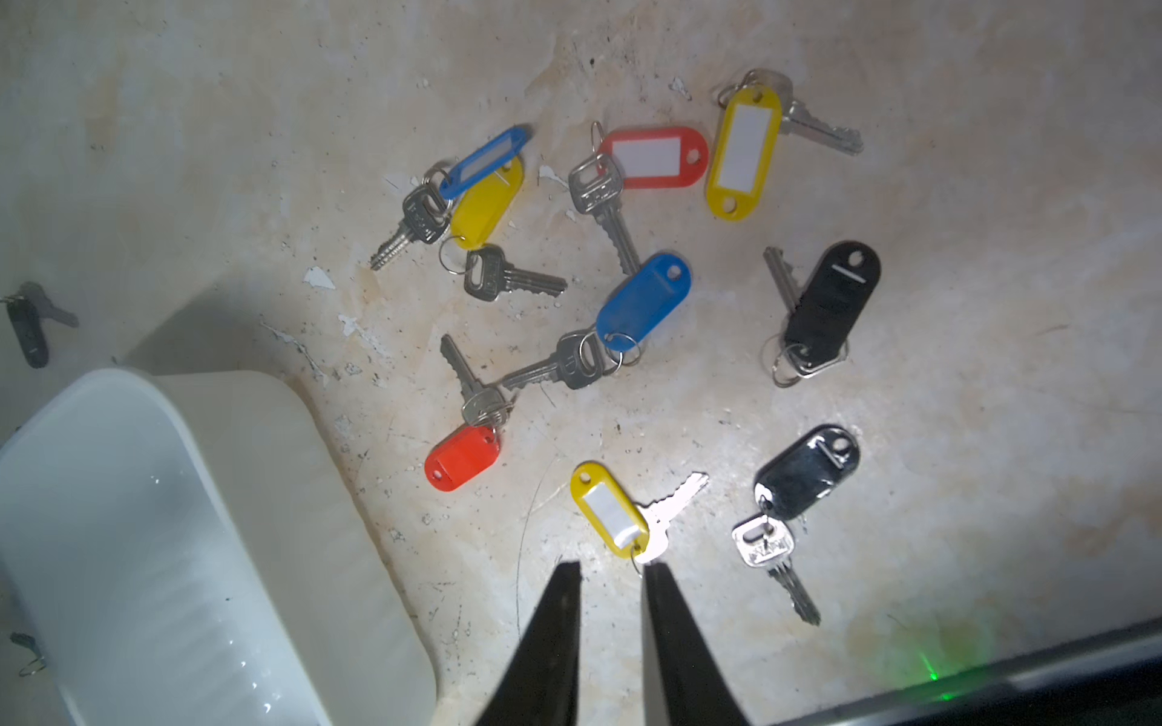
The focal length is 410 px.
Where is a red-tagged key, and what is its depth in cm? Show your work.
Pixel: (663, 157)
Opposite edges: (615, 159), (708, 155)
Size in pixels = √((708 − 615)² + (159 − 155)²) = 93 px
True size ≈ 3.9 cm
Distance from the camera = focal length × true size / size in pixels = 410 × 3.9 / 93 = 17.2 cm
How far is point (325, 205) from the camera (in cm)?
21.9
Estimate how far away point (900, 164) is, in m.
0.158
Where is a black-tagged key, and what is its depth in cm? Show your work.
Pixel: (808, 470)
Opposite edges: (760, 506), (854, 437)
Size in pixels = √((854 − 760)² + (506 − 437)²) = 117 px
True size ≈ 4.8 cm
Distance from the camera = focal length × true size / size in pixels = 410 × 4.8 / 117 = 16.8 cm
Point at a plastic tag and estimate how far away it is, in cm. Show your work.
Pixel: (647, 298)
Opposite edges: (604, 342), (682, 261)
Size in pixels = √((682 − 604)² + (342 − 261)²) = 112 px
True size ≈ 4.8 cm
Distance from the camera = focal length × true size / size in pixels = 410 × 4.8 / 112 = 17.6 cm
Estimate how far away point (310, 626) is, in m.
0.171
